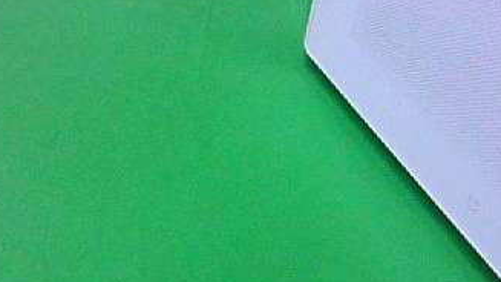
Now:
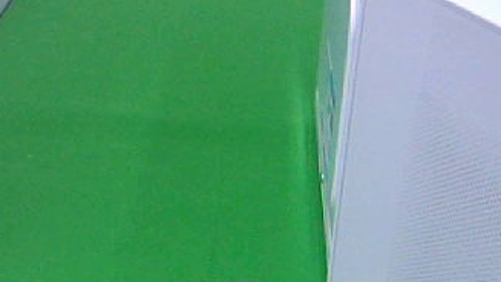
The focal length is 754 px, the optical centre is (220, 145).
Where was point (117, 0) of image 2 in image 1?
out of view
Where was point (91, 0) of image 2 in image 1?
out of view
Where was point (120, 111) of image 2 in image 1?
out of view
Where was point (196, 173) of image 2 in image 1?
out of view
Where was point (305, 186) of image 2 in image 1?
out of view
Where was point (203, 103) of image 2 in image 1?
out of view
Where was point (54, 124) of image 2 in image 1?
out of view
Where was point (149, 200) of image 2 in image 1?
out of view
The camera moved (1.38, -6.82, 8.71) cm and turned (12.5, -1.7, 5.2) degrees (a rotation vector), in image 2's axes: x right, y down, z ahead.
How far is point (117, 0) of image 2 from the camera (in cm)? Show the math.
Match in image 1: out of view, so can't triangulate
Depth ≈ 84.8 cm
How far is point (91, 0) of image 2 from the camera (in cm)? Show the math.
Match in image 1: out of view, so can't triangulate
Depth ≈ 85.2 cm
